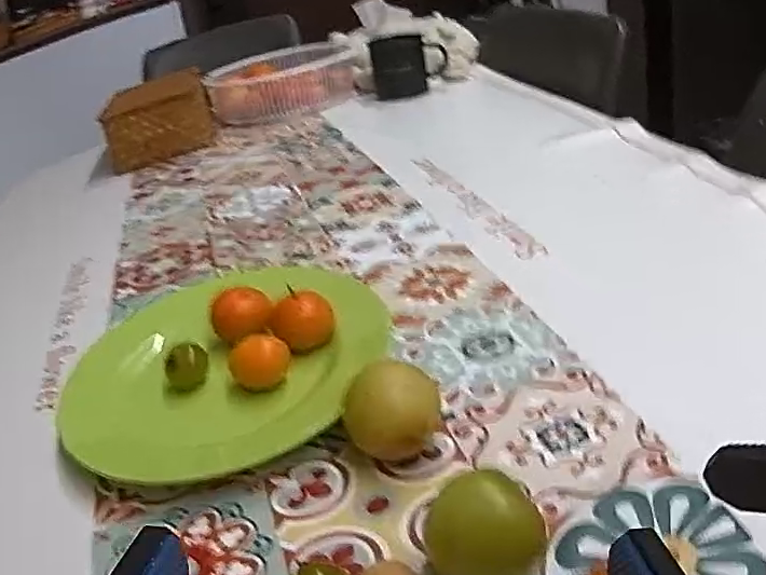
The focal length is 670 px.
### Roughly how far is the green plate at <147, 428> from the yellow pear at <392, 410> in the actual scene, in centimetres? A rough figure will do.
~17 centimetres

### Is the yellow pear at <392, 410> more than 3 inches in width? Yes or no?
No

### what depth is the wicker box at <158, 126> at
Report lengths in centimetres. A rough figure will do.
~88 centimetres

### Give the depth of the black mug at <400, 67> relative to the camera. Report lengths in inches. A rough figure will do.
~36 inches

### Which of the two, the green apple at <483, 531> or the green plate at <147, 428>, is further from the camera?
The green plate

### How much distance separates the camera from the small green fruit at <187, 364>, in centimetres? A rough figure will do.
~40 centimetres

